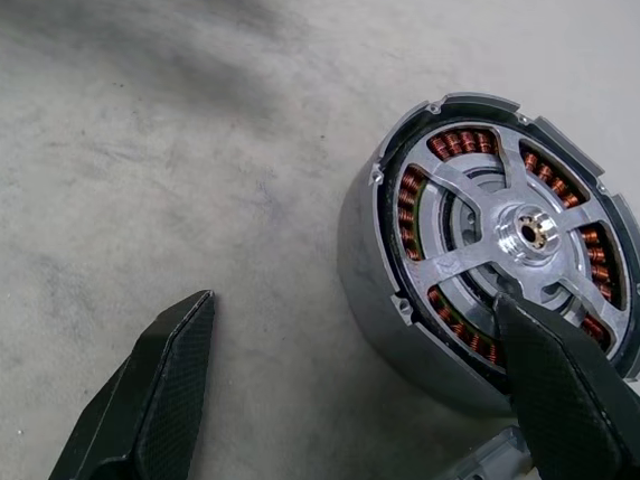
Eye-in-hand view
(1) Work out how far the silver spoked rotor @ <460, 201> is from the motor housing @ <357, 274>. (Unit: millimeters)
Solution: 32 mm.
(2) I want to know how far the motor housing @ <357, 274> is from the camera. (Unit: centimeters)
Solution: 11 cm.
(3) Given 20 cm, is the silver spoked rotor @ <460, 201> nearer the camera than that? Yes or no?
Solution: Yes.
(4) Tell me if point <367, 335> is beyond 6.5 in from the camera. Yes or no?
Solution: No.
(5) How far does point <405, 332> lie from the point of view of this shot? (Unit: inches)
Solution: 4 in.
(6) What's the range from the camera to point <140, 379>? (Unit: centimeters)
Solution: 7 cm.
